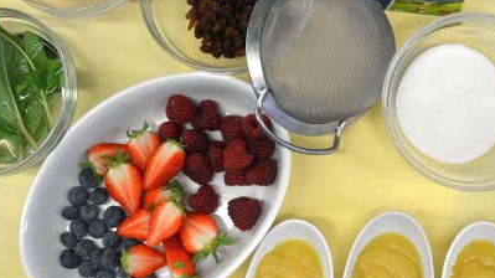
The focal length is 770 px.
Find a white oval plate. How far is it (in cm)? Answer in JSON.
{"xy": [67, 171], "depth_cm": 58.0}
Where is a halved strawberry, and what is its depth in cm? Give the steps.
Location: (124, 183)
Opposite edges: (118, 150), (133, 211)
Size in pixels = sqrt((133 - 118)^2 + (211 - 150)^2) = 63 px
Physical size: about 4.7 cm
Depth = focal length * physical size / size in pixels = 770 * 4.7 / 63 = 57.4 cm
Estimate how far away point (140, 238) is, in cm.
57.4
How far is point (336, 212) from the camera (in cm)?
58.3
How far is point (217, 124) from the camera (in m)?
0.584
